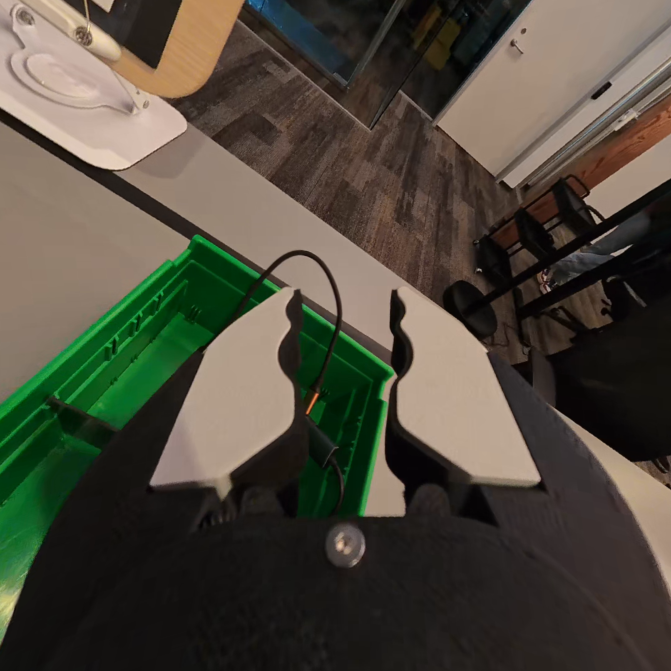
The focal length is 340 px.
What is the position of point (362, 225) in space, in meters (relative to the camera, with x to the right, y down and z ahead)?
(0.154, -0.620, 1.827)

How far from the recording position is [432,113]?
331.2cm

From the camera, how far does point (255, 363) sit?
0.302 ft

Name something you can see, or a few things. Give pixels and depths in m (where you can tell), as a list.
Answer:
- looped black cable (322, 269)
- green bin (132, 326): 0.246 m
- small black hub (322, 445): 0.273 m

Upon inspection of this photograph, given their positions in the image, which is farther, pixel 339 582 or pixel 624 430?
pixel 624 430

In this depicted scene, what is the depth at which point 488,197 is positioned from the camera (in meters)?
3.18

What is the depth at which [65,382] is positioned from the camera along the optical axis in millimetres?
209

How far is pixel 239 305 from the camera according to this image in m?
0.29

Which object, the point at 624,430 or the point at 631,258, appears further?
the point at 631,258

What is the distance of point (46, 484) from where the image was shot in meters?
0.24

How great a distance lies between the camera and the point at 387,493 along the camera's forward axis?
38.3cm

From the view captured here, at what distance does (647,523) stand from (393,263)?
141.0 cm

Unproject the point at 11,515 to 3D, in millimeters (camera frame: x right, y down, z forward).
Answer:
(-204, 112, 231)

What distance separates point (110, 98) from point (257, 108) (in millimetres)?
1718

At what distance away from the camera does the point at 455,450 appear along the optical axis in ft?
0.23

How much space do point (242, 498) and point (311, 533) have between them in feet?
0.07

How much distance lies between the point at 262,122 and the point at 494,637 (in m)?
2.13
